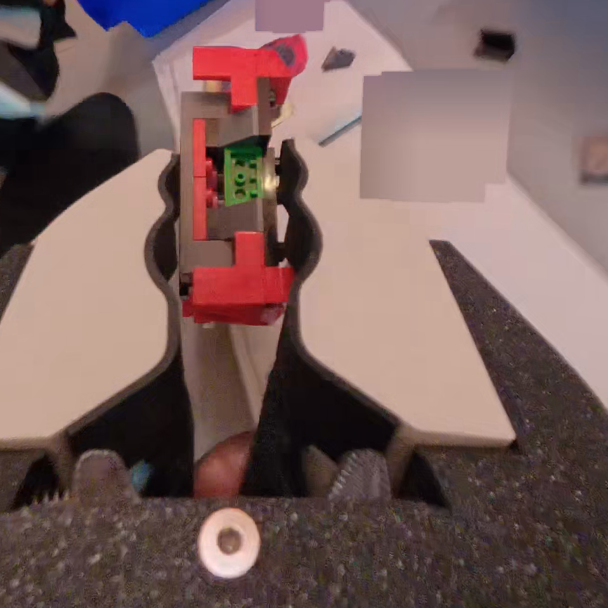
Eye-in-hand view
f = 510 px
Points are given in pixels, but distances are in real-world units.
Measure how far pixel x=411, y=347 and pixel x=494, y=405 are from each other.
0.5in

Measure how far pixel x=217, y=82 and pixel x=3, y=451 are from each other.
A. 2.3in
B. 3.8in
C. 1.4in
B

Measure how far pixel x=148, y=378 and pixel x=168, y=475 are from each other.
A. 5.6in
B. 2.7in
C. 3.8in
A

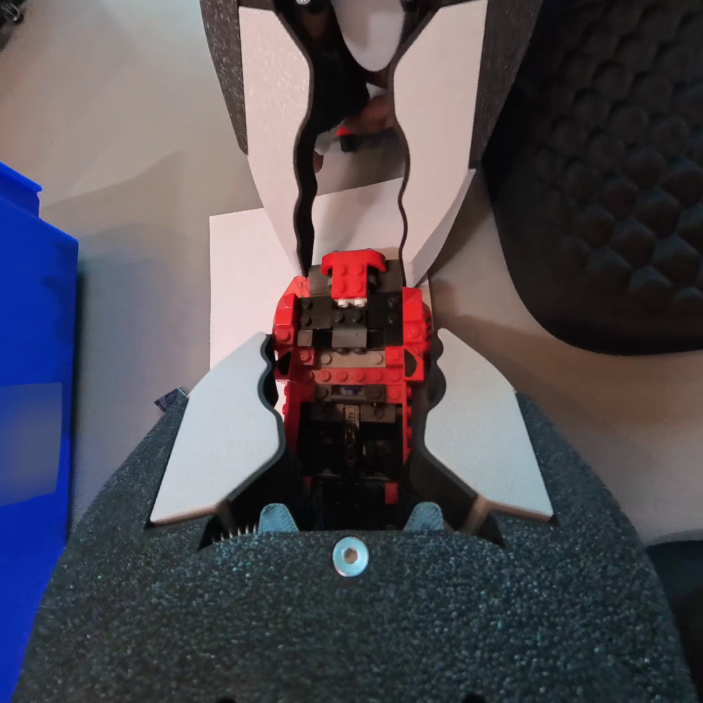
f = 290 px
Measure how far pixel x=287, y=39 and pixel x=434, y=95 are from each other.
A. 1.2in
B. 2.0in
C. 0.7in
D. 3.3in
B

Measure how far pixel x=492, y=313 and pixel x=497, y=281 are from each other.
0.7in

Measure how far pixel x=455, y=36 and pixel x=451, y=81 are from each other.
0.4in

